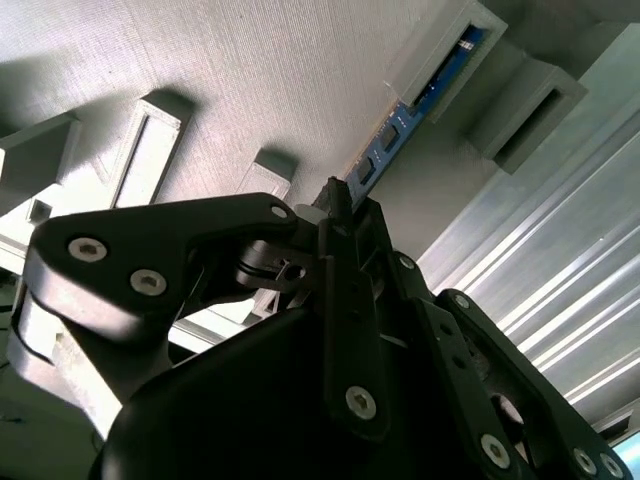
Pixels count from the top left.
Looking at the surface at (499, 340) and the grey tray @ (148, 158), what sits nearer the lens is the surface at (499, 340).
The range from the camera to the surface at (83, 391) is 68 mm.
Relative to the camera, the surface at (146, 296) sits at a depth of 71 mm.
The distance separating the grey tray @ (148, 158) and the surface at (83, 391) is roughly 109 mm.
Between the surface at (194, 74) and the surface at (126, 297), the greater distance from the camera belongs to the surface at (194, 74).
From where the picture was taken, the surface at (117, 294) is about 69 mm away.
